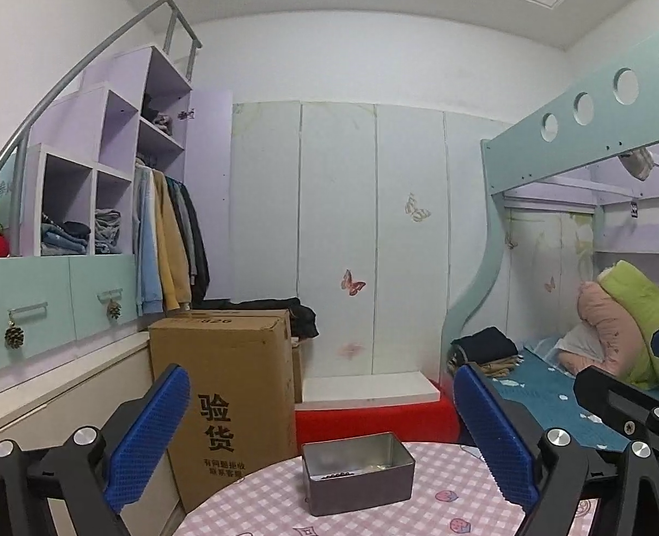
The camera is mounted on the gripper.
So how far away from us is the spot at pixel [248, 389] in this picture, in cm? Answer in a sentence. The distance between the lens and the spot at pixel [248, 389] is 99.3 centimeters.
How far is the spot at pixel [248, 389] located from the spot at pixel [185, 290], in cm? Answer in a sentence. The vector from the spot at pixel [248, 389] to the spot at pixel [185, 290] has a length of 51.2 centimeters.
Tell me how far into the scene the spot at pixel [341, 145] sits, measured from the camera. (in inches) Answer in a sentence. The camera is separated from the spot at pixel [341, 145] by 67.5 inches.
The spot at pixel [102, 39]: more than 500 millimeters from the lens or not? yes
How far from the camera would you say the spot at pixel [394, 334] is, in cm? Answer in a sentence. The spot at pixel [394, 334] sits 175.7 centimeters from the camera.
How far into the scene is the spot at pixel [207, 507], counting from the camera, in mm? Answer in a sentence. The range from the camera to the spot at pixel [207, 507] is 360 millimeters.
